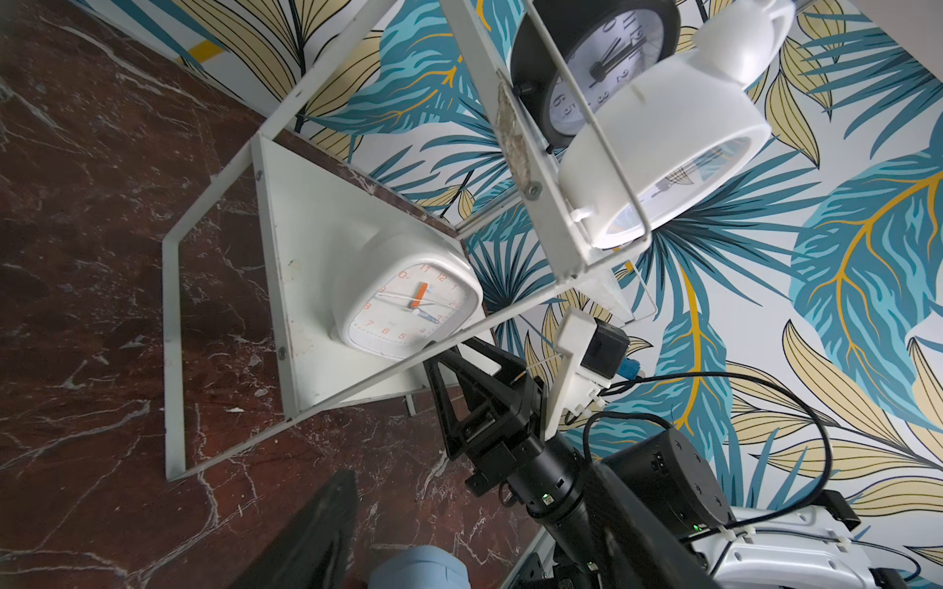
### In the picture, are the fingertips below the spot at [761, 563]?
No.

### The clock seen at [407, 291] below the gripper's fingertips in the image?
No.

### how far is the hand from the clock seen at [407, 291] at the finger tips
I estimate 0.140 metres.

